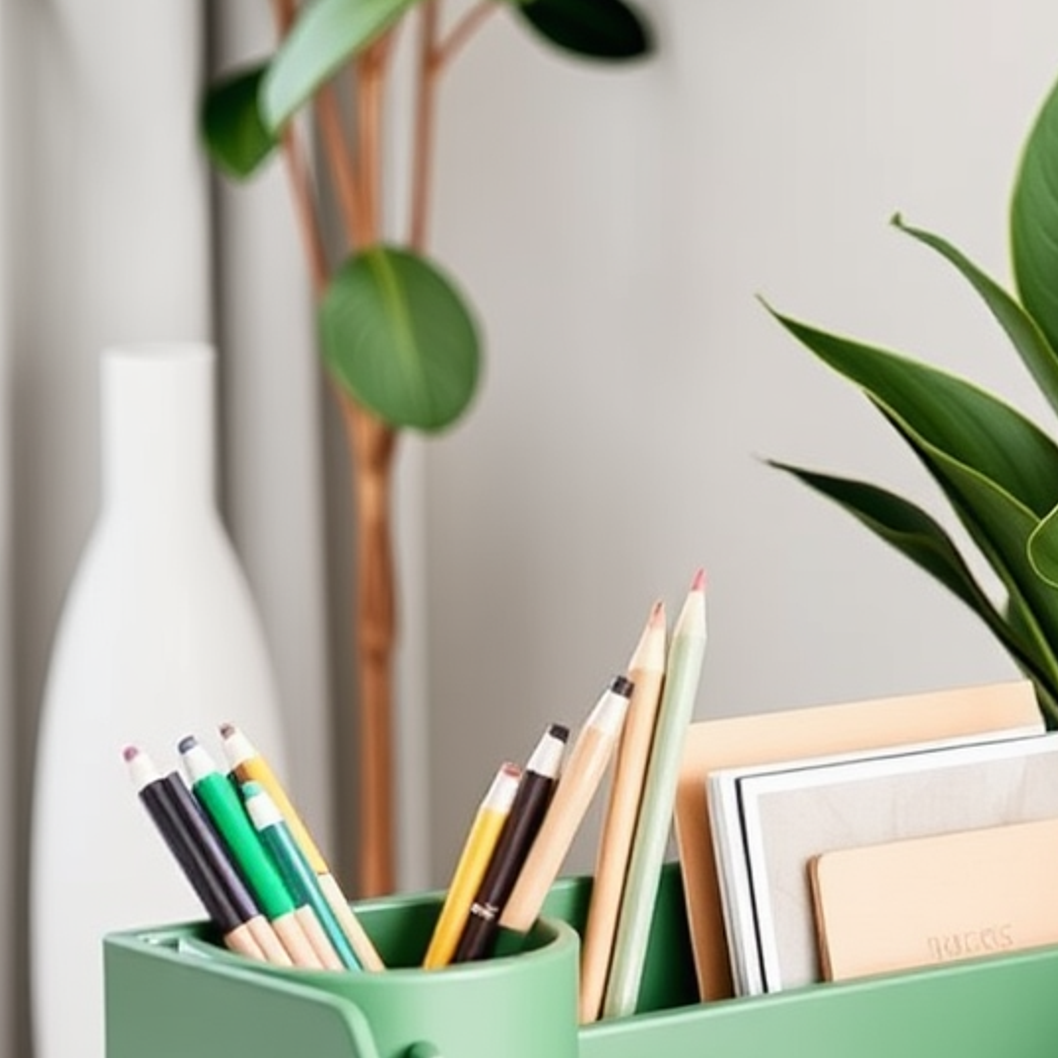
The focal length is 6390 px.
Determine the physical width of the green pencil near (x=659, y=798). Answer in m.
Just about 0.007 m.
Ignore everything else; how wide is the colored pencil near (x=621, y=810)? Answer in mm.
Just about 7 mm.
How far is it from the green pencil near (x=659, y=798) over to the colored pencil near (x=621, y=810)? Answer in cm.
Straight line: 0.9 cm.
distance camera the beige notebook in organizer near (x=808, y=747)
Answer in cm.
It's about 146.7 cm away.
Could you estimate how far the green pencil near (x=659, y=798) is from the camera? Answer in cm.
It's roughly 139.6 cm from the lens.
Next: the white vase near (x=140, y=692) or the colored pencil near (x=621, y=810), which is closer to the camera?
Should be the colored pencil.
